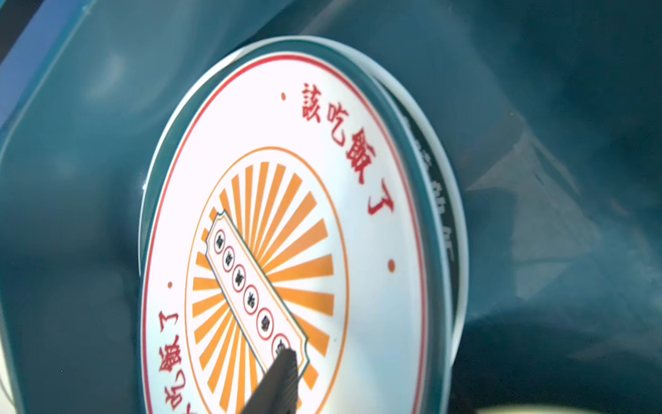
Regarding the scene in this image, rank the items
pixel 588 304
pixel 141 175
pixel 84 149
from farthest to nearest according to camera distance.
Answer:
pixel 141 175 → pixel 84 149 → pixel 588 304

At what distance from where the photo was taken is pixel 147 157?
0.191 metres

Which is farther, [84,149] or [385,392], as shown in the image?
[84,149]

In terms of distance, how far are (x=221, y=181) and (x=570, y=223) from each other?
0.479 ft

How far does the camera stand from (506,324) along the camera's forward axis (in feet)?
0.401

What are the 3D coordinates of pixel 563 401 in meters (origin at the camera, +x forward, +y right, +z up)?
(0.115, 0.084, -0.065)

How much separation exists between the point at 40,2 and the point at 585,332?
0.263m

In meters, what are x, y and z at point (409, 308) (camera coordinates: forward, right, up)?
(0.076, 0.019, -0.022)

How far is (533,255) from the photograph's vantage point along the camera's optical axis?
0.117m

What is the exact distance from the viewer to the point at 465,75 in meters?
0.124

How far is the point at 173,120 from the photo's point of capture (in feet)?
0.567

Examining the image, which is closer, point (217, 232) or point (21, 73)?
point (217, 232)

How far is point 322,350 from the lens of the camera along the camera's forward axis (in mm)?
105

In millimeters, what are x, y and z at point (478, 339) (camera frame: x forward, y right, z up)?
(127, 59, -49)

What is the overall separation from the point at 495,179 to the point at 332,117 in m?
0.069

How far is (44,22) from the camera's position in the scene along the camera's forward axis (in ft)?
0.539

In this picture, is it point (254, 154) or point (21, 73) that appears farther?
point (21, 73)

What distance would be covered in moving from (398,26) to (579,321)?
0.129 metres

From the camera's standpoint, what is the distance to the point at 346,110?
9.8 cm

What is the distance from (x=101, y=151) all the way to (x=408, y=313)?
17.6 centimetres

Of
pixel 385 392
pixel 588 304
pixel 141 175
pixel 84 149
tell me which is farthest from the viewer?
pixel 141 175

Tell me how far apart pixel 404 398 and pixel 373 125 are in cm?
6.4

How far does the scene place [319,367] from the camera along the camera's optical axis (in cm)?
10.5
